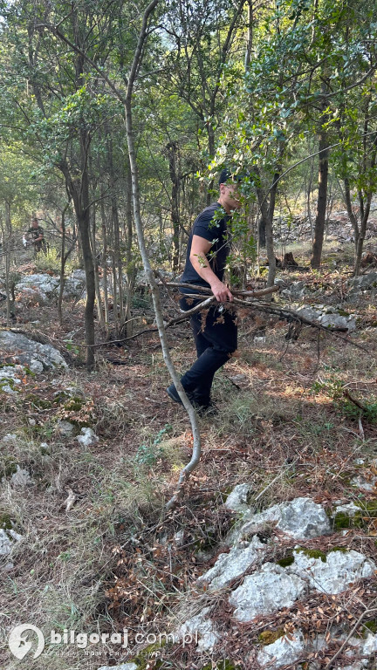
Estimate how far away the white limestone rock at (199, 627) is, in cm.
188.2
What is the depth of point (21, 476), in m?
3.068
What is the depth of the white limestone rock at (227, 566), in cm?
213.1
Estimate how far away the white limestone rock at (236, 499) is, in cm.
252.5
